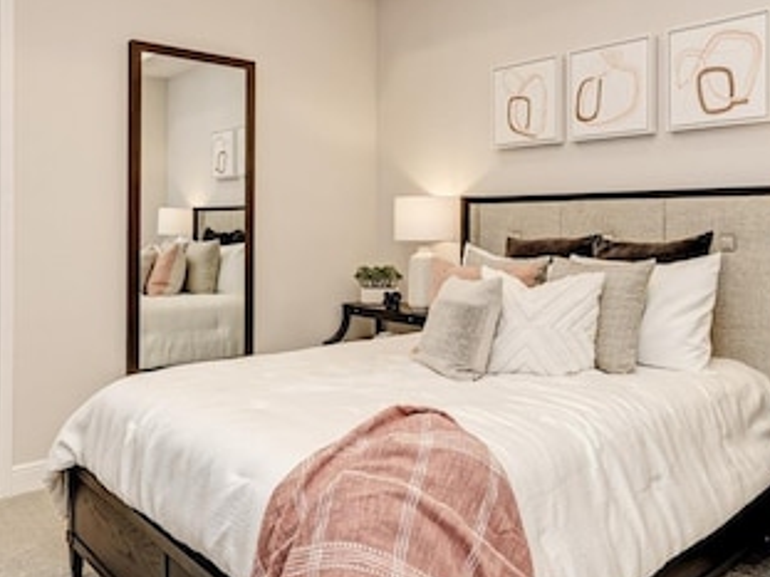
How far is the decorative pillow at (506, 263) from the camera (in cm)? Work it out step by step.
Edges: (461, 257), (548, 273)
Actual size ≈ 36.6 cm
Size in the image = √((548 − 461)² + (273 − 257)²) = 88 px
Focal length ≈ 760 px
Distance from the camera = focal length × actual size ÷ size in the image = 760 × 36.6 ÷ 88 = 316.1 cm
